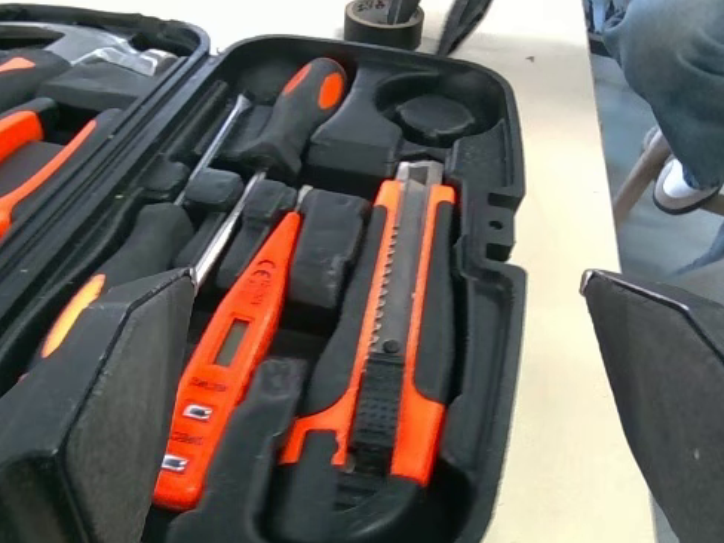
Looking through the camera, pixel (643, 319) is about 3.4 inches away.
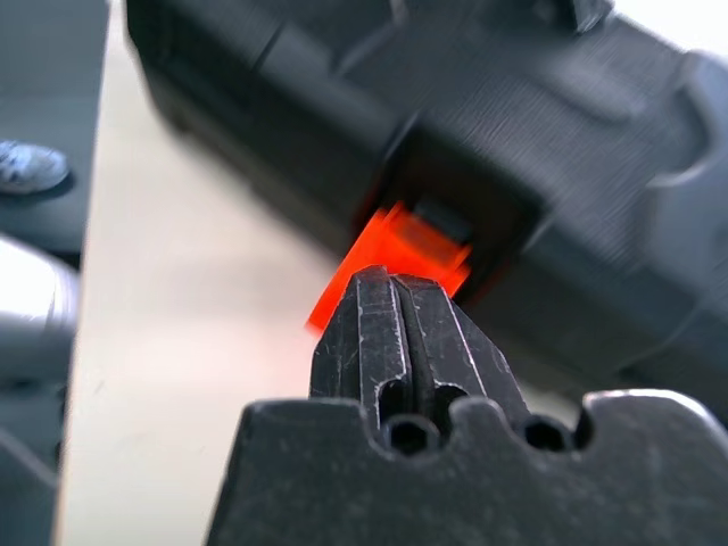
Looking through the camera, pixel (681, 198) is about 4.5 inches away.
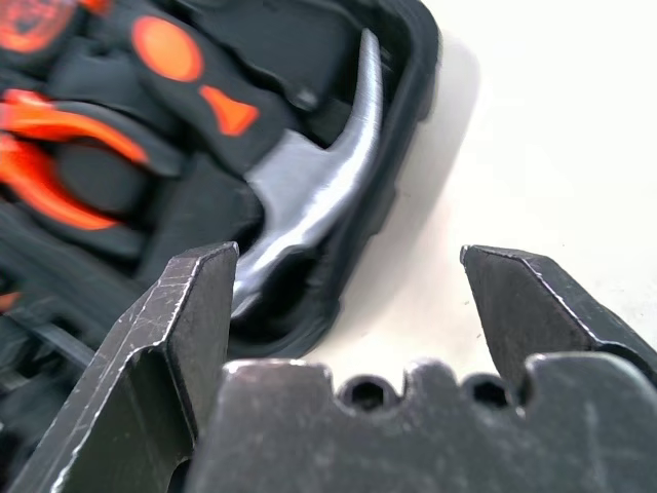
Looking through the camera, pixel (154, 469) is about 2.4 inches away.
